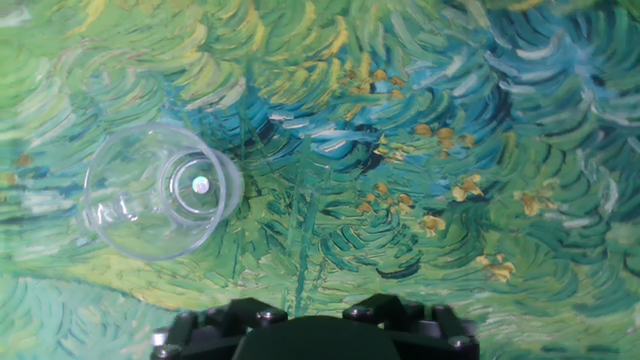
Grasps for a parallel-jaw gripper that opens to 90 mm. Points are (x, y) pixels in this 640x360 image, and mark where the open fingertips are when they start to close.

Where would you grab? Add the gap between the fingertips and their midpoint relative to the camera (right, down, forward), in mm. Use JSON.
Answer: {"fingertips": [[193, 157], [214, 132]], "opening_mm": 28, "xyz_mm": [-98, -25, 372]}

